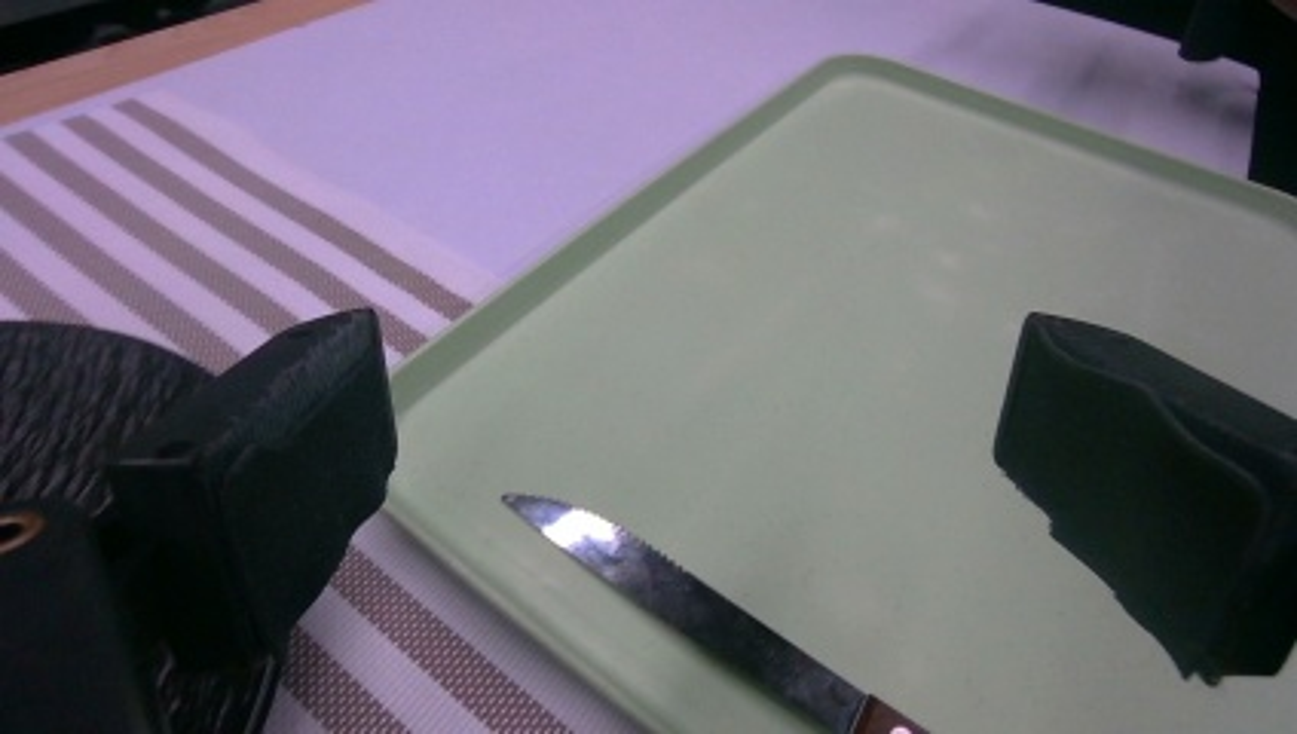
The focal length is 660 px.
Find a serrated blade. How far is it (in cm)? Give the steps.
Position in the image: (674, 597)
Opposite edges: (674, 625), (702, 585)
Size in the image = sqrt((702 - 674)^2 + (625 - 585)^2) = 49 px
True size ≈ 1.3 cm
Distance from the camera = focal length * true size / size in the image = 660 * 1.3 / 49 = 17.5 cm
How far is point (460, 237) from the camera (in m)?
0.271
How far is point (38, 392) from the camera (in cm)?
18.3
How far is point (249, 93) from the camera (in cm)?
33.6
